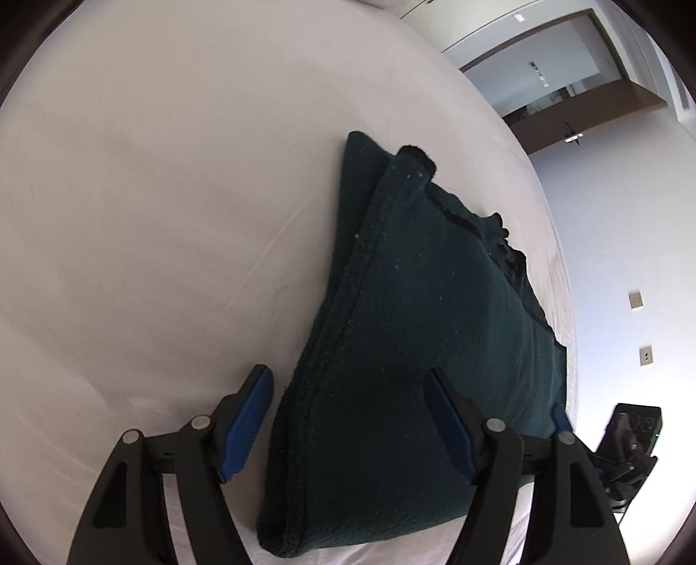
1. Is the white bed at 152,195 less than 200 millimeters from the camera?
yes
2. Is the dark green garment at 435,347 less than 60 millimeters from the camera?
no
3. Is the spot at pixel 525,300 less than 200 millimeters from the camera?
no
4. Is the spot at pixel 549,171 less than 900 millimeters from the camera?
no
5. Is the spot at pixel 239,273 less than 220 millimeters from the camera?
yes
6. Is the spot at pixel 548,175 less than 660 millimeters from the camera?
no
